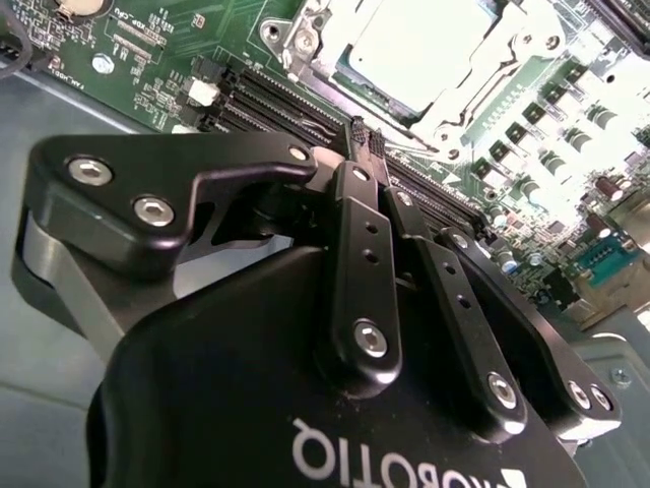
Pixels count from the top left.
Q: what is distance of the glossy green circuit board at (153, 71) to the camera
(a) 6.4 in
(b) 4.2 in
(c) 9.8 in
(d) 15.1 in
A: (a)
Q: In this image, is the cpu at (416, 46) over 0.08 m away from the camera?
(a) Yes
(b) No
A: (a)
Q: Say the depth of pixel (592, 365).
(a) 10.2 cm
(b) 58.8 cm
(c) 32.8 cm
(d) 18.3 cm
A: (d)
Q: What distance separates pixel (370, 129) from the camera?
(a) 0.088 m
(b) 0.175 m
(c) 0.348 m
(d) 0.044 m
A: (b)
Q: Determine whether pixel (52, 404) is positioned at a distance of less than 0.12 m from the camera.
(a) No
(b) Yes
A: (a)
